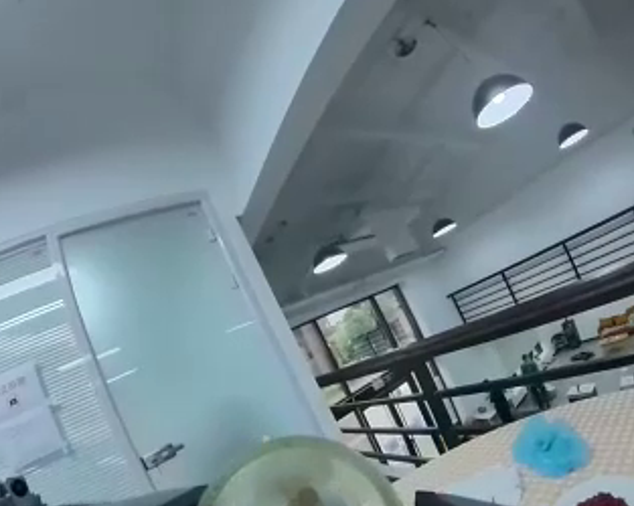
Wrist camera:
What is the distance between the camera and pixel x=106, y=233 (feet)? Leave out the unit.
5.3
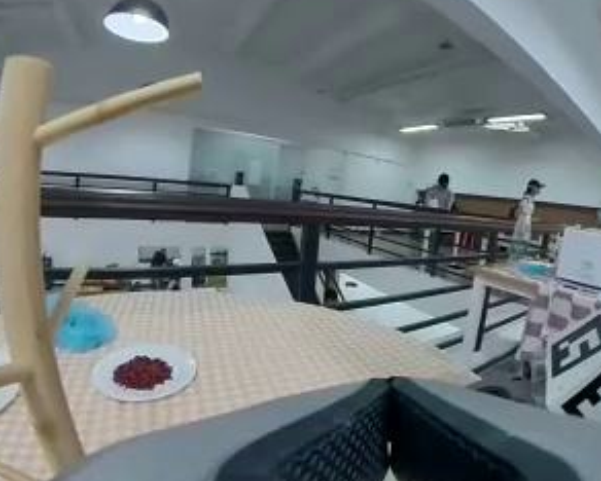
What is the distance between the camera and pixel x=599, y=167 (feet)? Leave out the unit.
12.5
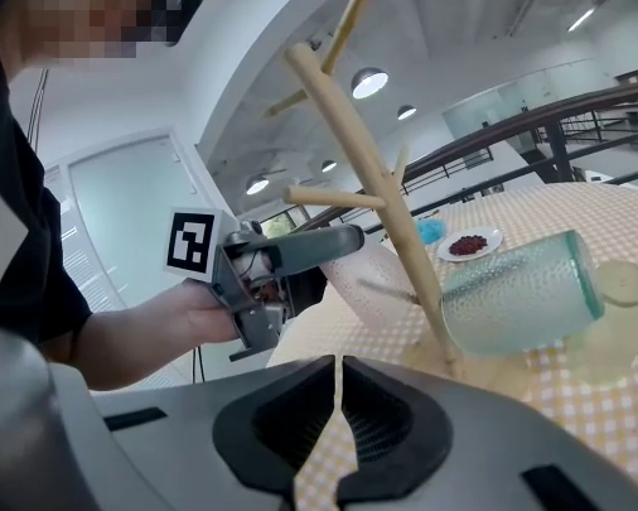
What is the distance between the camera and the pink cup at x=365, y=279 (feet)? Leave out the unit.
0.6
